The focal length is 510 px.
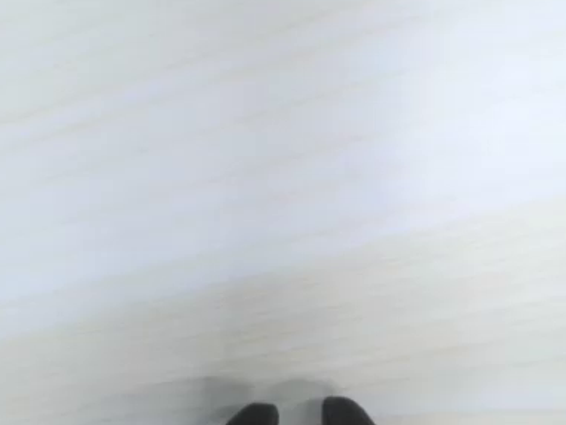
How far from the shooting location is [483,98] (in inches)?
5.04

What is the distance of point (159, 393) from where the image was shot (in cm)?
12.3

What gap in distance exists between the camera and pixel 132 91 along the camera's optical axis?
12.8 cm

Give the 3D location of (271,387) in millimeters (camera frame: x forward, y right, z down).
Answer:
(123, -3, 43)

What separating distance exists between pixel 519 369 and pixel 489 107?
0.198 feet

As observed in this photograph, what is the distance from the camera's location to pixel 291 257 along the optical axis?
125 mm

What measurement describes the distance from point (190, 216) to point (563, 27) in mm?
95

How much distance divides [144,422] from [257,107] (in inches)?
3.26

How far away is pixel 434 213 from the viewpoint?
0.125 meters

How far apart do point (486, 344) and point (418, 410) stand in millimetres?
22

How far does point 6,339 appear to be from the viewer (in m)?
0.124

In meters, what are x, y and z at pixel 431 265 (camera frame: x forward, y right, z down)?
(0.124, 0.034, 0.013)

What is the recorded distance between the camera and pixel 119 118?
12.8 cm

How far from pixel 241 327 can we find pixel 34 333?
0.175ft

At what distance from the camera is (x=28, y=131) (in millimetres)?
128

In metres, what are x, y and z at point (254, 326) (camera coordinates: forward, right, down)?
(0.124, -0.007, 0.028)

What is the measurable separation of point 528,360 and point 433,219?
3.9 cm

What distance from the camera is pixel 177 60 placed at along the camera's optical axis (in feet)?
0.420
